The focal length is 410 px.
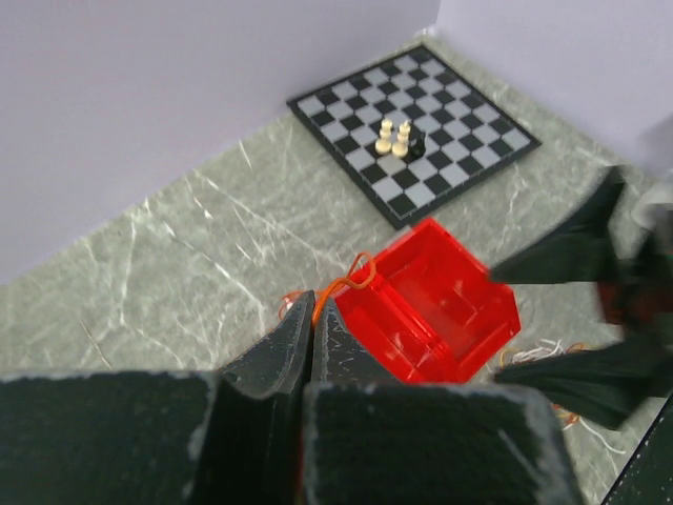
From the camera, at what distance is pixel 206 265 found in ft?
1.912

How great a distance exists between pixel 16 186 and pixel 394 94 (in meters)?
0.586

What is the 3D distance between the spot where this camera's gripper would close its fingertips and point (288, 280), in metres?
0.431

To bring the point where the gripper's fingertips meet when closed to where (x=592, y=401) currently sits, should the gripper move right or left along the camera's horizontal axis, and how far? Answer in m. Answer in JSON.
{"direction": "right", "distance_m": 0.164}

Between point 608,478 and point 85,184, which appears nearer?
point 608,478

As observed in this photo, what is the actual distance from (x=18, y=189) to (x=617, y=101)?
91.1 cm

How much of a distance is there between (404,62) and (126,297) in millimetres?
632

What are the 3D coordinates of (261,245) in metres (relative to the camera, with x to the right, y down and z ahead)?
(-0.107, -0.014, 0.601)

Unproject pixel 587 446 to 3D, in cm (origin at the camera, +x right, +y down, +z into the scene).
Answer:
(30.1, 22.8, 48.5)

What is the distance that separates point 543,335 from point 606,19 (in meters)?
0.508

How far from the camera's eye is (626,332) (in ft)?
0.897

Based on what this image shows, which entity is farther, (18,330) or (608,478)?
(18,330)

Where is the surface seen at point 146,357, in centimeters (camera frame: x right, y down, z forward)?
(-23.9, 12.9, 51.8)

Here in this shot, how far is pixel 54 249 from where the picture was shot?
1.910 feet

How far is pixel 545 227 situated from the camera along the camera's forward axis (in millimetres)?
632

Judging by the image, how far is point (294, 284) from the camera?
57.3 centimetres

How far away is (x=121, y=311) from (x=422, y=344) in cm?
39.3

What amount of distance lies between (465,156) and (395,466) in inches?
27.40

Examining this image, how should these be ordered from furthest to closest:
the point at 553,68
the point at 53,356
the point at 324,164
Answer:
the point at 553,68, the point at 324,164, the point at 53,356

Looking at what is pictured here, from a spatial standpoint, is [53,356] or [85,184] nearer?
[53,356]

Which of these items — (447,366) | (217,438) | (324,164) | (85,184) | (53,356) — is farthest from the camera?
(324,164)

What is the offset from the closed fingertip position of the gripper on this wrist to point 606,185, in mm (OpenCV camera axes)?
(182, -63, 116)

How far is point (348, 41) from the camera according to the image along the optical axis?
0.726 m

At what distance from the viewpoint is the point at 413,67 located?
77.2 centimetres

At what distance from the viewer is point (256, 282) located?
22.55 inches

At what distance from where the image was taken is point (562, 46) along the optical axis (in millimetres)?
711

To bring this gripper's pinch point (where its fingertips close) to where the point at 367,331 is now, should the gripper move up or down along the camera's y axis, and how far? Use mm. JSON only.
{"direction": "down", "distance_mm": 83}
